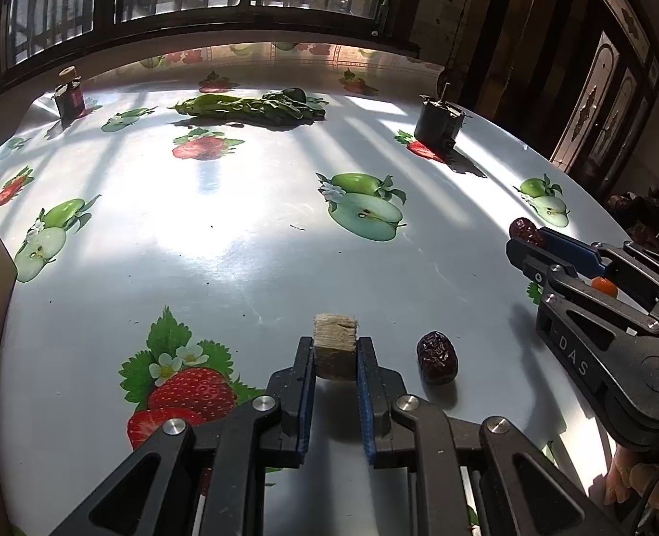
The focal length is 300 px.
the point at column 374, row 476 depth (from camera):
10.0cm
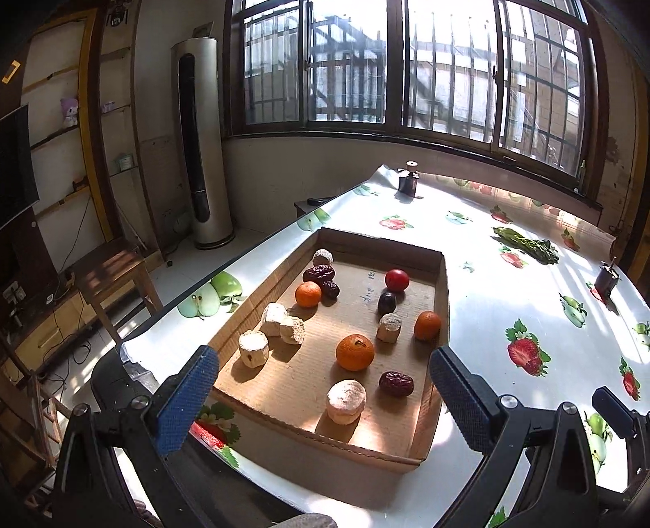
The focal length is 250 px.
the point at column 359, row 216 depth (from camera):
53.5cm
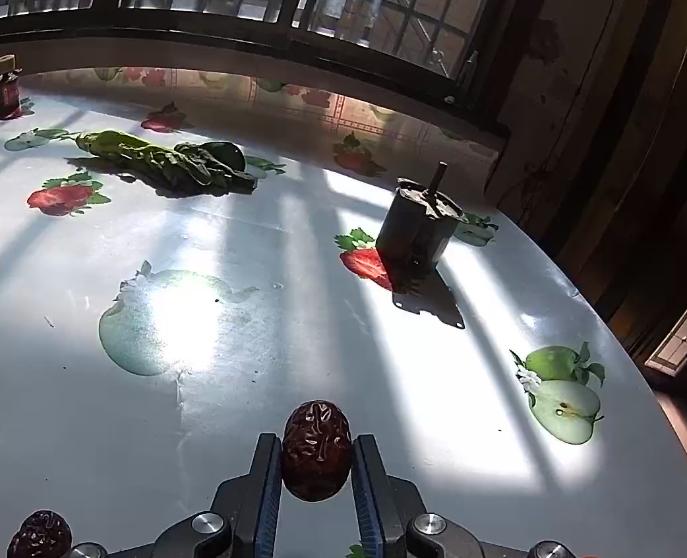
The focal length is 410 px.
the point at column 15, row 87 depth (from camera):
40.9cm
